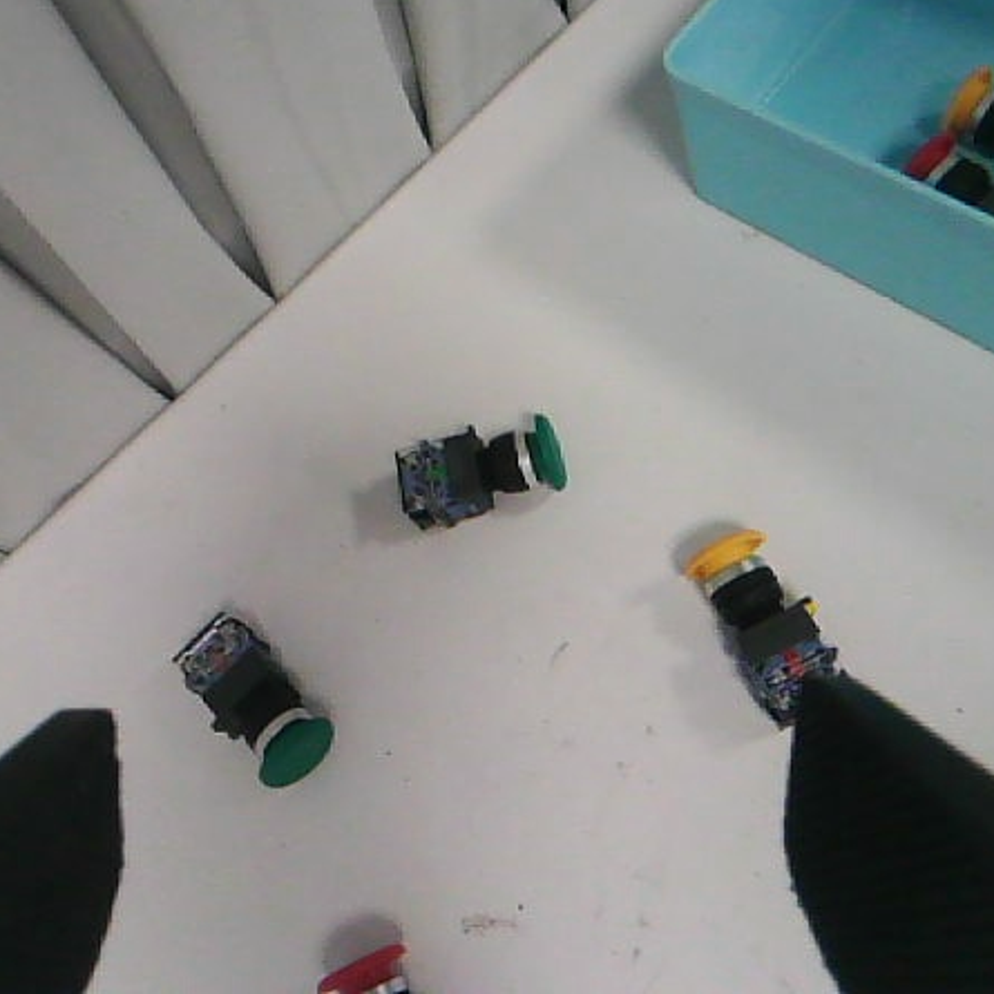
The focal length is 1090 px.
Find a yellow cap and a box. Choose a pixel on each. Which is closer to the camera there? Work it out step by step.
Yellow cap: at (733, 548), depth ~ 47.0 cm
Box: at (818, 68), depth ~ 58.8 cm
Compare the depths: 47.0 < 58.8
Closer to the camera: yellow cap
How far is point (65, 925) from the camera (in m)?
0.090
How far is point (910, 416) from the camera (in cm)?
50.9
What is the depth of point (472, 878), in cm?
47.0
